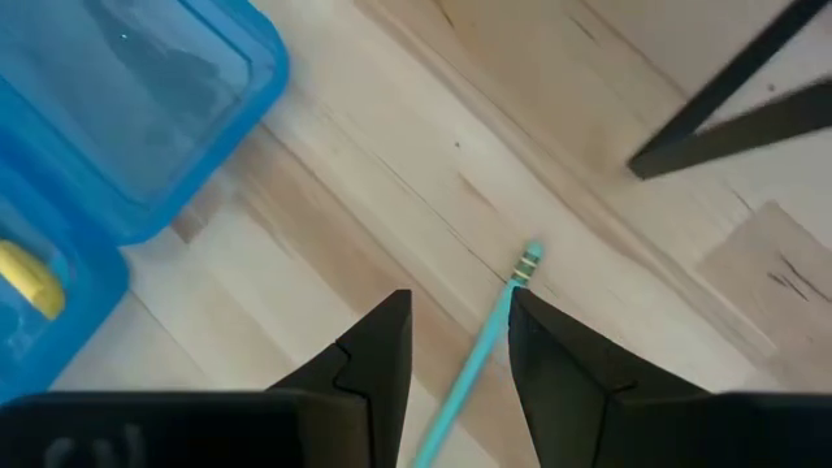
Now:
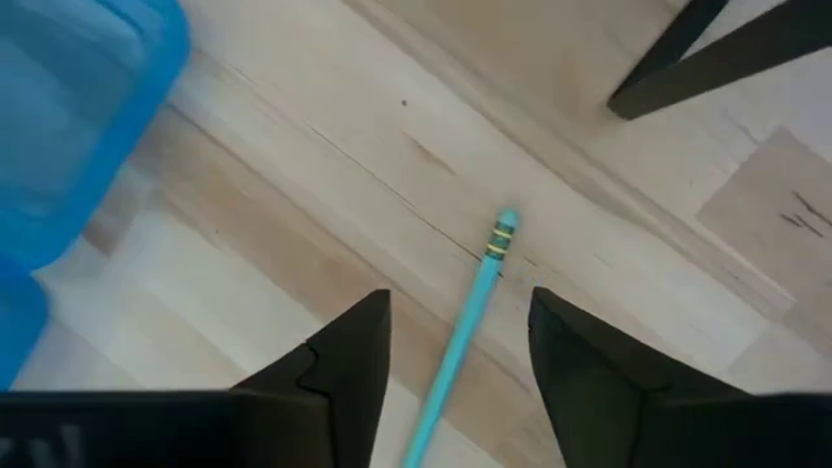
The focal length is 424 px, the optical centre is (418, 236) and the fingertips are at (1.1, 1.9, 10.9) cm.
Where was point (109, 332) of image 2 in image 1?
[175, 309]
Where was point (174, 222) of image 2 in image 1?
[248, 221]
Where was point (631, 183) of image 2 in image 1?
[641, 232]
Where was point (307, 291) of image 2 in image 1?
[353, 294]
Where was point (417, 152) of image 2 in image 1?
[464, 186]
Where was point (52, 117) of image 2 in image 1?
[165, 124]
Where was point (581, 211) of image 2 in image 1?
[597, 250]
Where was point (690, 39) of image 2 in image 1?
[700, 120]
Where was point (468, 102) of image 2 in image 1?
[511, 150]
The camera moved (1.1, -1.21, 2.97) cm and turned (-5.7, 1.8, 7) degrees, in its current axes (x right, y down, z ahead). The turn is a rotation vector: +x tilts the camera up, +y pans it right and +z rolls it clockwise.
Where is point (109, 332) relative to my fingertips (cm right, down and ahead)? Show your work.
In image 1: (175, 309)
Lens distortion: small
With the camera's turn undone = (175, 309) rotated by (5.7, -1.8, -7) degrees = (169, 297)
Disparity in x = 169 - 109 = 60 px
Pixels from centre = 169 - 418 = -249 px
Depth = (focal length * move right - pixels from centre * move ahead) / disparity = (424 * 1.1 - (-249) * 2.97) / 60 = (466.4 - (-739.53)) / 60 = 1205.93 / 60 = 20.1 cm
Right of the camera ≈ -14.8 cm
Down from the camera ≈ 4.6 cm
Offset = (right, down, depth) - fingertips = (-14.8, 4.6, 20.1) - (1.1, 1.9, 10.9) = (-15.9, 2.7, 9.2) cm
Between the fingers? no
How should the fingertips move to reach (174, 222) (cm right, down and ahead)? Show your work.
In image 1: (248, 221)
Lens distortion: small
With the camera's turn undone = (248, 221) rotated by (5.7, -1.8, -7) degrees = (228, 200)
Disparity in x = 228 - 174 = 54 px
Pixels from centre = 228 - 418 = -190 px
Depth = (focal length * move right - pixels from centre * move ahead) / disparity = (424 * 1.1 - (-190) * 2.97) / 54 = (466.4 - (-564.3)) / 54 = 1030.7 / 54 = 19.1 cm
Right of the camera = (x - centre x) * depth / focal length = (174 - 418) * 19.1 / 424 = -11.0 cm
Down from the camera = (y - centre y) * depth / focal length = (222 - 236) * 19.1 / 424 = -0.6 cm
Offset = (right, down, depth) - fingertips = (-11.0, -0.6, 19.1) - (1.1, 1.9, 10.9) = (-12.1, -2.5, 8.2) cm
Between the fingers? no
